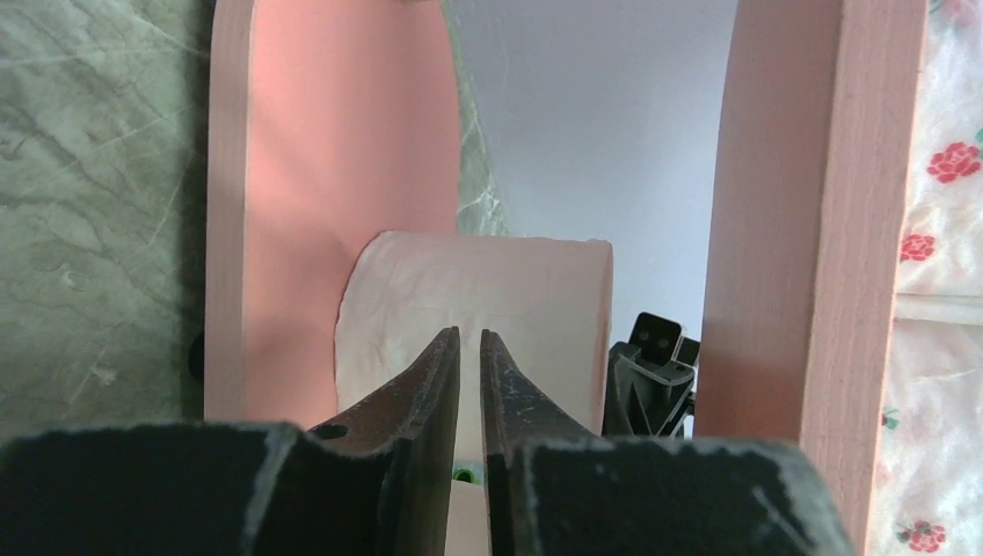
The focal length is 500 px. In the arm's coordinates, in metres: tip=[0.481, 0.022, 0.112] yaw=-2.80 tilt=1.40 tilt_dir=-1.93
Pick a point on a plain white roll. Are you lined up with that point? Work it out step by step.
Plain white roll: at (521, 286)
Where the gripper would land if it went straight down: (469, 339)
Gap right in the image ≈ 0.044 m
Gap up in the image ≈ 0.014 m
Image right, in the arm's axes = (cos(yaw), sin(yaw)) = (cos(-2.80), sin(-2.80)) = (-0.942, -0.335)
Image up, in the arm's axes = (-sin(yaw), cos(yaw)) = (0.335, -0.942)
Move = gap right × image right + gap up × image up = 0.044 × (-0.942, -0.335) + 0.014 × (0.335, -0.942) = (-0.037, -0.028) m
Goal = tip + move = (0.481, 0.022) + (-0.037, -0.028) = (0.444, -0.006) m
Length of the move = √((-0.037)² + (-0.028)²) = 0.046 m
Lined up (within 0.02 m)? 0.046 ≥ 0.02, so no
